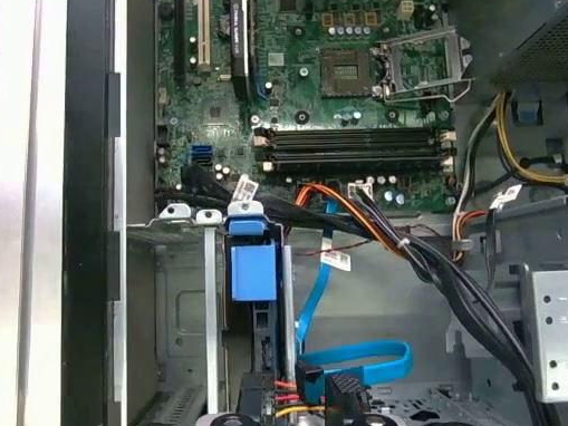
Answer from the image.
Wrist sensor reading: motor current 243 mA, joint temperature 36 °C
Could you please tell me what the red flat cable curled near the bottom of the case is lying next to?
The flat cable curled near the bottom of the case is actually blue, not red.
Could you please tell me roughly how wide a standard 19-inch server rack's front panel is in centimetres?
A standard 19-inch rack front panel is about 48.3 centimetres wide.
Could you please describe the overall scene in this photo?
The photo looks down into an open desktop computer case with a green circuit board at the top. Bundles of black, orange and yellow wires run through the metal chassis, along with a bright blue flat cable. Parts of what seems to be a gripper are visible at the bottom edge.
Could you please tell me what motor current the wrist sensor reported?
The wrist sensor reported a motor current of 243 mA.
Tell me how far into the scene point (292, 127) sits, measured from the camera.
37.3 centimeters
How far is the point at (251, 273) from me, looking through this camera?
21.5 centimeters
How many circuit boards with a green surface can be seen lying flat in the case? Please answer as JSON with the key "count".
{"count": 1}
